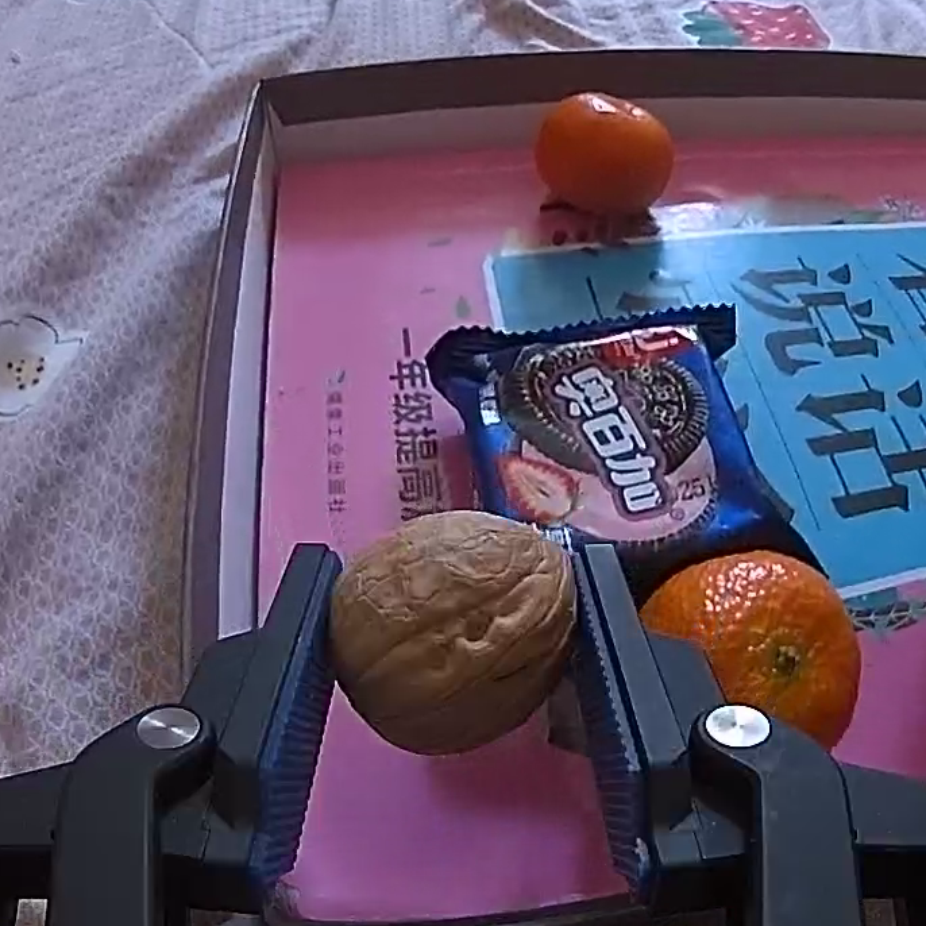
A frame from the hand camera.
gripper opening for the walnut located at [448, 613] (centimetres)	3.0
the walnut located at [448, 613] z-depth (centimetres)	9.6
